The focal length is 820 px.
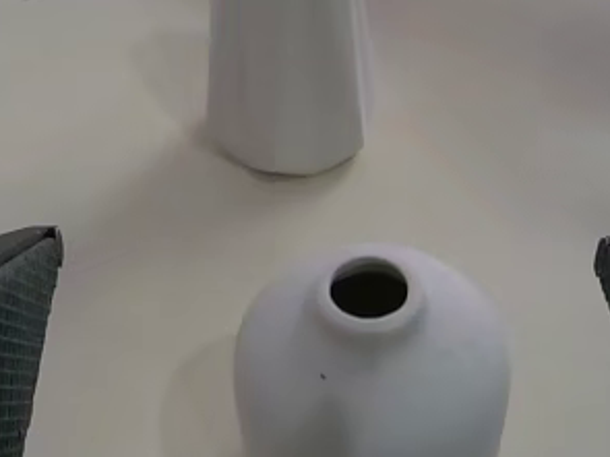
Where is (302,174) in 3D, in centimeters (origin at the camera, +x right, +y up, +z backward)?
(-0.1, 2.1, -31.9)

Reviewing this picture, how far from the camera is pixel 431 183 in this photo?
0.314 m

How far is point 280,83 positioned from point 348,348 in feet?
0.507

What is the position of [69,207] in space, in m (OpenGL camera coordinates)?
(-0.092, 0.008, -0.315)

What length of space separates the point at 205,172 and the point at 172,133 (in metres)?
0.031

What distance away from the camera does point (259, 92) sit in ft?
0.986

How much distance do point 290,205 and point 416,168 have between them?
0.052 metres

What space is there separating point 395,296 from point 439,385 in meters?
0.023

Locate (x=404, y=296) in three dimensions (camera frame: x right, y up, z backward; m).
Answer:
(0.021, -0.015, -0.177)

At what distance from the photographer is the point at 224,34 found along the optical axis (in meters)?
0.296

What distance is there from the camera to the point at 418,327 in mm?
165

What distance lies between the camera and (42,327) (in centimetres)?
9.9

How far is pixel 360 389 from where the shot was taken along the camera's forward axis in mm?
162

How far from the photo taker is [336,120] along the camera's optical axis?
310 millimetres

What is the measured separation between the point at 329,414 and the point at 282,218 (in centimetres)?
14.8

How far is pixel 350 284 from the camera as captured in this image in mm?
178

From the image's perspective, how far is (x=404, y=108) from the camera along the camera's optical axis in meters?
0.348
